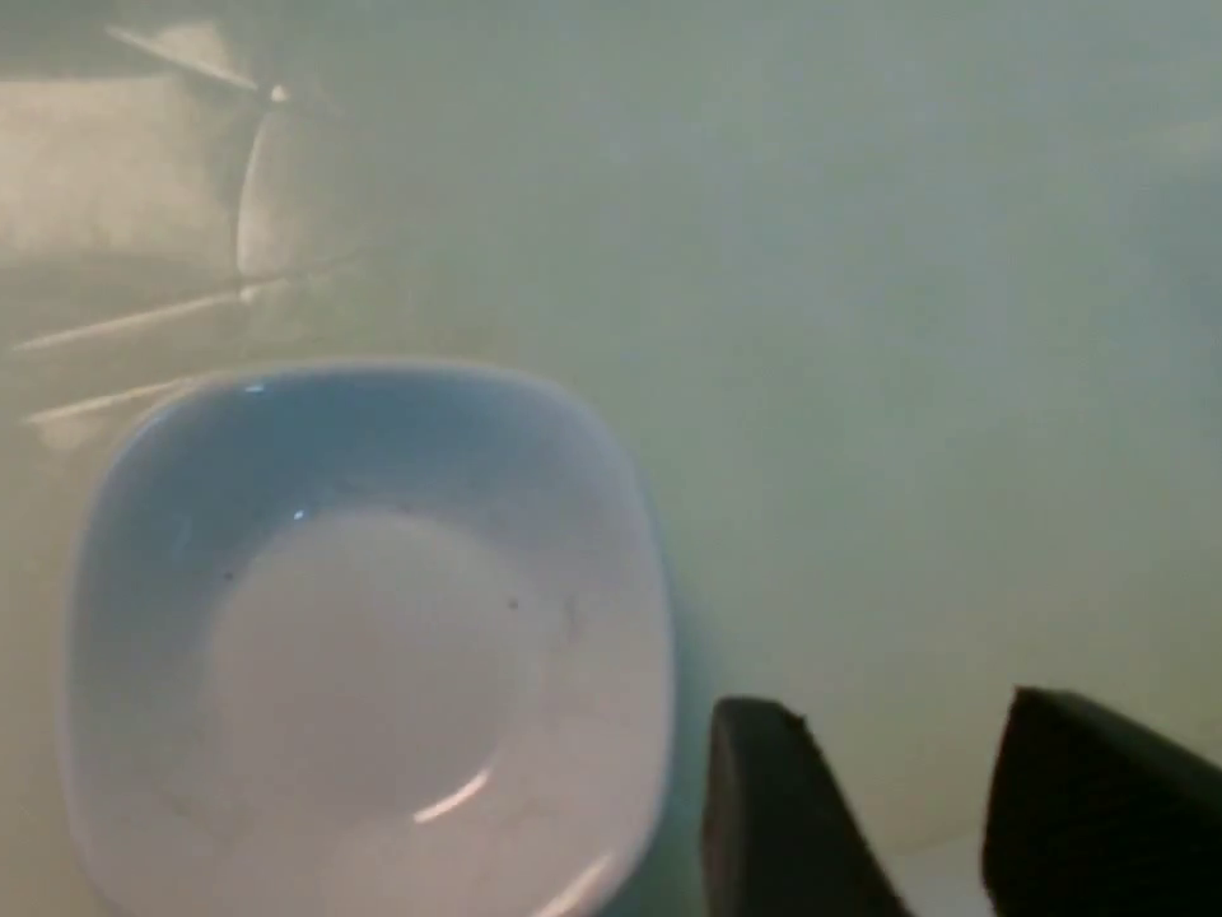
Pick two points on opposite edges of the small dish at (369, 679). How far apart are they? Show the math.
Actual span ≈ 12.7 cm
Opposite edges: (66, 639), (671, 639)
Span in pixels = 671 − 66 = 605 px
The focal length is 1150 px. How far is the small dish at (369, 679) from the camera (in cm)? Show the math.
Distance from the camera = focal length × actual span / span in pixels = 1150 × 12.7 / 605 = 24.1 cm
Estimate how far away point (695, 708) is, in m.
0.258
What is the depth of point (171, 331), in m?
0.276
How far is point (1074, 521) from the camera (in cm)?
26.4
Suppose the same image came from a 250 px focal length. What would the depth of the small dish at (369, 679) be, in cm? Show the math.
Distance from the camera = focal length × actual span / span in pixels = 250 × 12.7 / 605 = 5.2 cm
